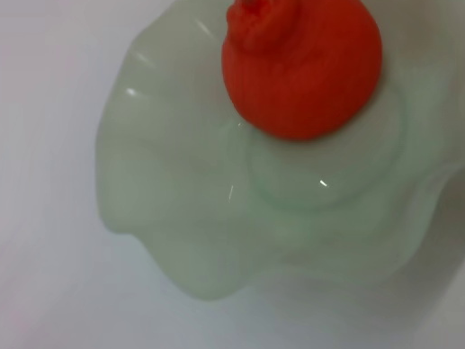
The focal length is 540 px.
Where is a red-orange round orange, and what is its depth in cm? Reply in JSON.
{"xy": [302, 54], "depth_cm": 25.6}
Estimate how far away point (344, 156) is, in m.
0.28
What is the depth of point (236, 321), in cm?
26.7
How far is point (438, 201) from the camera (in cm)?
24.7
